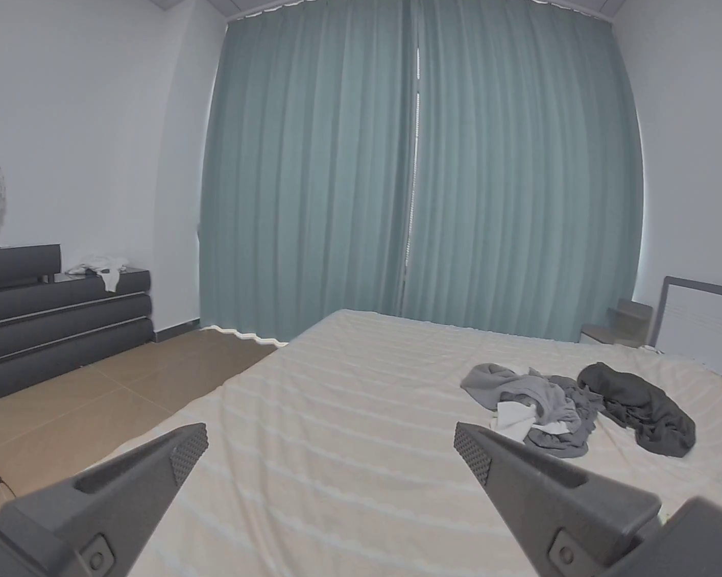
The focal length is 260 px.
(1) Report the point-to-point distance between the surface at 334,483 and the surface at 202,80. Answer in m. No need to be exact.
Solution: 2.7 metres.
(2) For this image, determine the depth of the surface at 136,97. Answer in m. No need to be exact.
Solution: 1.3 metres.
(3) Taking depth into account, what's the distance between the surface at 109,391 and the surface at 184,384 in m? No need to be exact.
Solution: 0.4 metres.
(4) What's the camera's distance to the surface at 353,299 in m? No need to be exact.
Solution: 1.8 metres.
(5) For the surface at 373,405 and the surface at 184,384, whose distance to the camera is larger?
Solution: The surface at 184,384.
(6) Give me the depth of the surface at 334,483. Answer in m. No need to be exact.
Solution: 0.4 metres.
